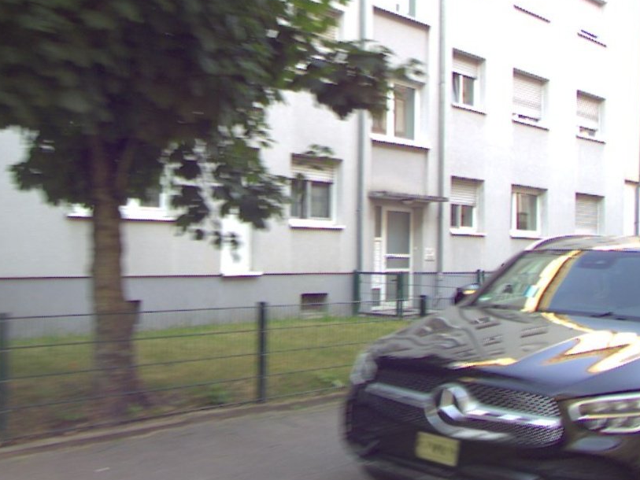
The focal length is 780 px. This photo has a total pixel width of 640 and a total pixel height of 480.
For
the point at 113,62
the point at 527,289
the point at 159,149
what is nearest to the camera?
the point at 113,62

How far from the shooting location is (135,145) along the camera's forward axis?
615 cm

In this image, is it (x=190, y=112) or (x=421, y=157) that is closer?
(x=190, y=112)

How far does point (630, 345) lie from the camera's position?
14.4 feet

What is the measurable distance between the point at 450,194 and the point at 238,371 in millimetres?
10997

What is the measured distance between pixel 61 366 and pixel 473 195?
13.8 m

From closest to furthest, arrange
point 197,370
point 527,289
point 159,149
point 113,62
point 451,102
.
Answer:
point 113,62
point 159,149
point 527,289
point 197,370
point 451,102

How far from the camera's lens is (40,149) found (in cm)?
565

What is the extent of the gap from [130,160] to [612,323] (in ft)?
12.0

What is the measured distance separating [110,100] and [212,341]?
455 centimetres

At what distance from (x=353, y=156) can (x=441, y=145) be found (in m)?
3.08

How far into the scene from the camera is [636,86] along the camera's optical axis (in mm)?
26297

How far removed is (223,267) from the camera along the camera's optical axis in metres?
13.4

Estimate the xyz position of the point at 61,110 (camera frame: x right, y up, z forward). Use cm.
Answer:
(-162, 78, 472)

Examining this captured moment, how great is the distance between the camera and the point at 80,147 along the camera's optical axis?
587 cm

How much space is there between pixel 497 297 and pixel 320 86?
2044mm

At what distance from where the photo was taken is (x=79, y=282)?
1094 centimetres

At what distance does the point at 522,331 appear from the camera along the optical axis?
4.50 metres

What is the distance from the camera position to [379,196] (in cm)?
1634

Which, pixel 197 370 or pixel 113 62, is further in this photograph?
pixel 197 370

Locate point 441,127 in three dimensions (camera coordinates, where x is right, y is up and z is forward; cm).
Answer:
(260, 239, 1802)

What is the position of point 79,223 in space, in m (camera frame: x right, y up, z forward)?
(-3.48, 0.23, 10.94)

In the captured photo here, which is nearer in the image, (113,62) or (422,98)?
(113,62)
